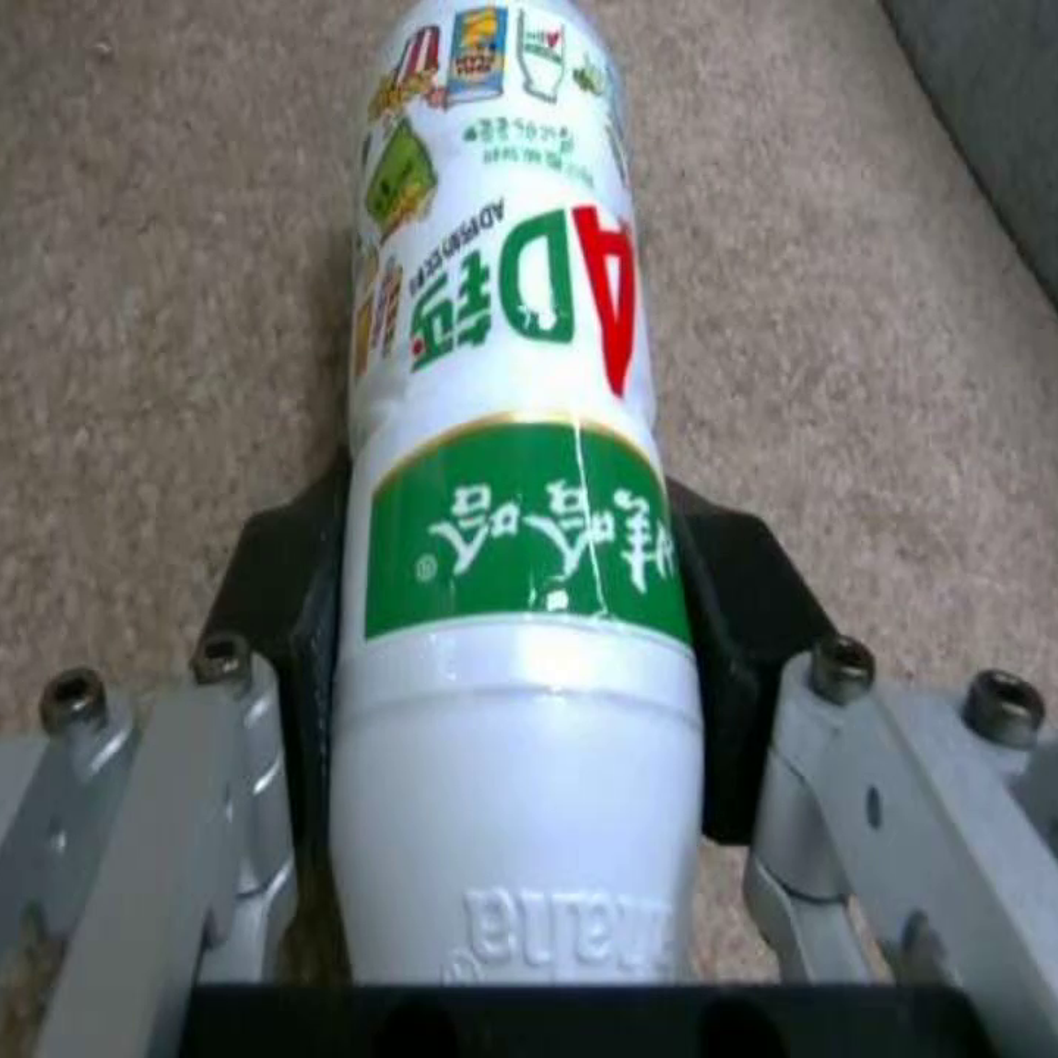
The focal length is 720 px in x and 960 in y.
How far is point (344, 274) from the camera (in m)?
0.158
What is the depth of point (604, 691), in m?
0.081
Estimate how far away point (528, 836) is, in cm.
7.7
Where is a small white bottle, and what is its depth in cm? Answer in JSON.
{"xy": [504, 485], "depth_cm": 8.8}
